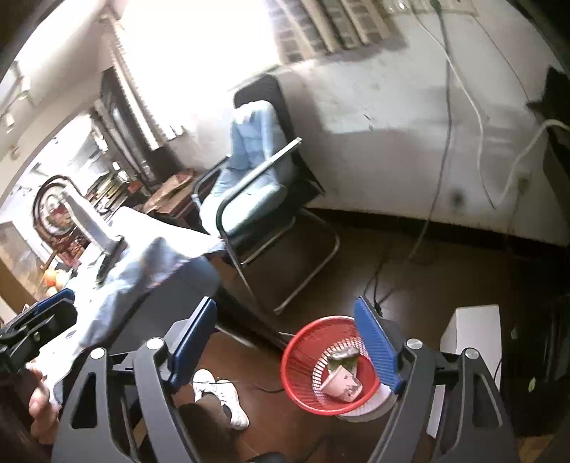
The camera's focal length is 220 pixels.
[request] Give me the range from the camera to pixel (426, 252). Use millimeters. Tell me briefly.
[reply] 878 mm from the camera.
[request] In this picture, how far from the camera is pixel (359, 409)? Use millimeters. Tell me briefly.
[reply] Roughly 392 mm from the viewpoint.
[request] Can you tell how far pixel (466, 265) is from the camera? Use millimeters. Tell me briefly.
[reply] I'd say 725 mm.
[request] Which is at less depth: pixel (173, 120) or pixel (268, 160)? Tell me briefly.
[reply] Pixel (268, 160), by the look of it.
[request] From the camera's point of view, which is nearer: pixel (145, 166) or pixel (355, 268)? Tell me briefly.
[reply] Pixel (355, 268).
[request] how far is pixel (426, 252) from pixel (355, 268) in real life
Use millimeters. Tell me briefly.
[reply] The distance is about 359 mm.
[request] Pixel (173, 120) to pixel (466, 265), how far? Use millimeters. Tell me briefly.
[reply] They're about 1918 mm apart.
